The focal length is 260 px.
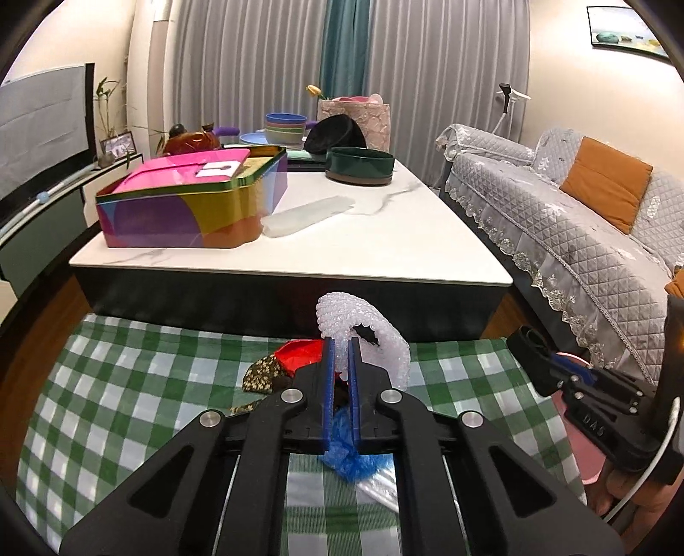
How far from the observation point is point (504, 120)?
154.7 centimetres

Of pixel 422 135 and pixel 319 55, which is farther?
pixel 422 135

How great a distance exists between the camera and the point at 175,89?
1.364 metres

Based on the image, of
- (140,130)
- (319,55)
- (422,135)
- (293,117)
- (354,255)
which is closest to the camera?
(354,255)

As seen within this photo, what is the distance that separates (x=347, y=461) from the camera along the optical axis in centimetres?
17.5

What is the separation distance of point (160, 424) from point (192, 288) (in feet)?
0.496

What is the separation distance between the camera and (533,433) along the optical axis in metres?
0.200

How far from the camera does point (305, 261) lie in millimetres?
258

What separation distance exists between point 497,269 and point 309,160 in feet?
1.597

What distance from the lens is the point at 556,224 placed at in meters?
0.639

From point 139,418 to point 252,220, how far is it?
255mm

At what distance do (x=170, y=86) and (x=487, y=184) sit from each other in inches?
83.53

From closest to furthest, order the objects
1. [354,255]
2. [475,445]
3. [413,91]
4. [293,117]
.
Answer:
[475,445] < [354,255] < [293,117] < [413,91]

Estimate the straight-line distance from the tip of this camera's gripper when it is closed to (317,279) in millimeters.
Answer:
124

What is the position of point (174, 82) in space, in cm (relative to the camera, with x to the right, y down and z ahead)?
(-132.3, -154.4, 130.8)

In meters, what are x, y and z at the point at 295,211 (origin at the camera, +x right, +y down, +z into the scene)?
(-0.060, -0.087, 0.326)

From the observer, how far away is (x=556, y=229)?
0.639 metres

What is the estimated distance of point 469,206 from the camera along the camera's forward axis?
1236mm

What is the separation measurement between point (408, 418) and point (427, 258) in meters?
0.239

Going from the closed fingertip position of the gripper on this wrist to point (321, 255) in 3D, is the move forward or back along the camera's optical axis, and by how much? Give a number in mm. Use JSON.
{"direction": "forward", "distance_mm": 140}

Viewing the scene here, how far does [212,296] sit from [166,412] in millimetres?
139

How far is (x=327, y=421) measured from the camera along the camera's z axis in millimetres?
72

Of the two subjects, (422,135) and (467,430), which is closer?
(467,430)

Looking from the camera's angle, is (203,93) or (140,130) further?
(203,93)

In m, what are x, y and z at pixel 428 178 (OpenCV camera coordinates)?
(0.728, -0.845, 2.013)

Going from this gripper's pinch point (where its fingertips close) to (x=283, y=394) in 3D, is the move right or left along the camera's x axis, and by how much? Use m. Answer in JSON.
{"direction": "left", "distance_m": 0.019}

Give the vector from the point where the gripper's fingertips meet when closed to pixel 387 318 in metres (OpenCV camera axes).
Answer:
(0.050, 0.008, 0.150)
